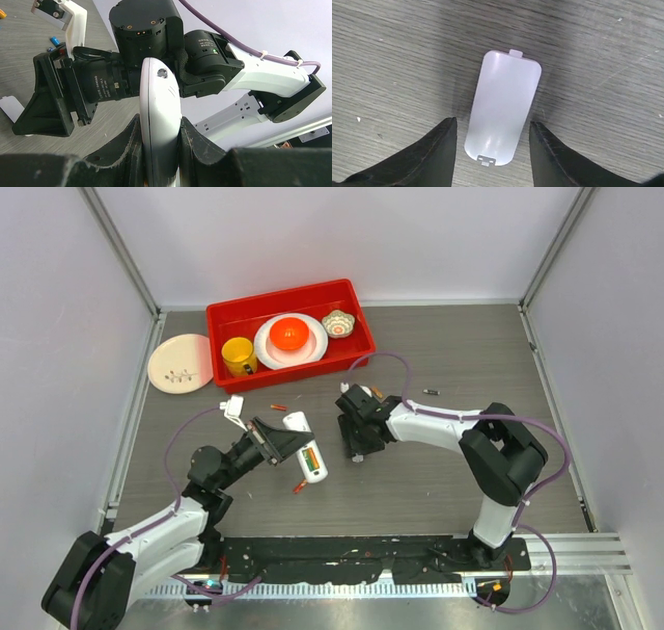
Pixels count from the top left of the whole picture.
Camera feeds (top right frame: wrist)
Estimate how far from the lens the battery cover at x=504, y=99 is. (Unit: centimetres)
14.0

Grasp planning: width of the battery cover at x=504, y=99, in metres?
0.028

